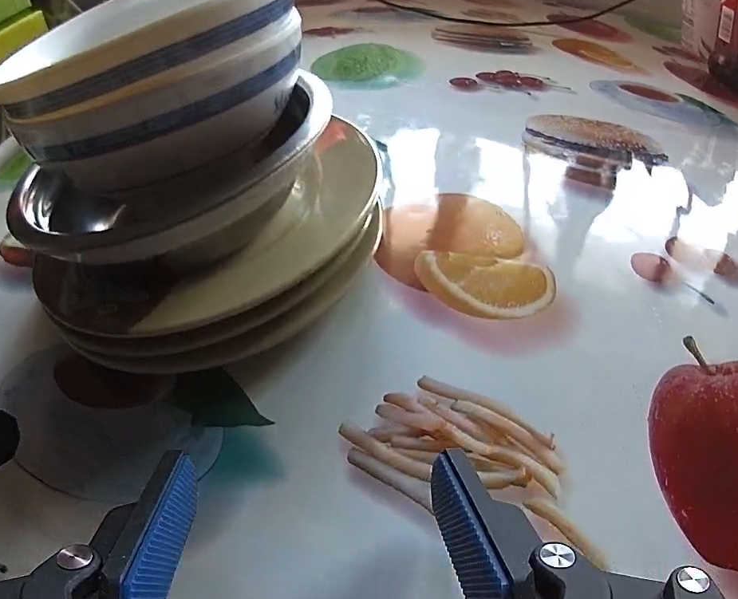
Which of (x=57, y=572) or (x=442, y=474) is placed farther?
(x=442, y=474)

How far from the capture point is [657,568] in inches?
4.23

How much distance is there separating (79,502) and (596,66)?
0.451 meters

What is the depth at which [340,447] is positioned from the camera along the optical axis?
0.143 meters

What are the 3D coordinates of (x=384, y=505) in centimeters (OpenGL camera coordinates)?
(0.5, -5.7, -12.9)

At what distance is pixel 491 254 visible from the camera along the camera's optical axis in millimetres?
196

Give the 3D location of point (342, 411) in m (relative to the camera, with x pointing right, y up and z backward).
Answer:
(-0.008, -0.035, -0.151)

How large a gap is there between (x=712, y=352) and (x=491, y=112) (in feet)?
0.633

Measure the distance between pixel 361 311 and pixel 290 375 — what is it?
36mm

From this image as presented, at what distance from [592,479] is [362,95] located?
0.270m

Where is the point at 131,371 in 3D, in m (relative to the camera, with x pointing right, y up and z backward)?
(-0.079, -0.023, -0.148)

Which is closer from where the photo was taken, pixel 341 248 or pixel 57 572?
pixel 57 572

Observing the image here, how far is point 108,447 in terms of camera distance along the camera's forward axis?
0.144m

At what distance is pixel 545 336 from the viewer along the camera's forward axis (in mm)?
166

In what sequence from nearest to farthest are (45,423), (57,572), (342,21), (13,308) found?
(57,572), (45,423), (13,308), (342,21)

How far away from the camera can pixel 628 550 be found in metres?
0.113

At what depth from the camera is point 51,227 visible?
0.160 m

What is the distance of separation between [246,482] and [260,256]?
0.074 m

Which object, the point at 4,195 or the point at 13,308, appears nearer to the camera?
the point at 13,308

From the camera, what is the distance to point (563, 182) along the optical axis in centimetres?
22.9

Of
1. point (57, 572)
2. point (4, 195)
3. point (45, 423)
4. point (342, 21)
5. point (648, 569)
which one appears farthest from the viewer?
point (342, 21)

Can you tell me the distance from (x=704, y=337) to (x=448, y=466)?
0.129 meters

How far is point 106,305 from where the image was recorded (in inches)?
5.84
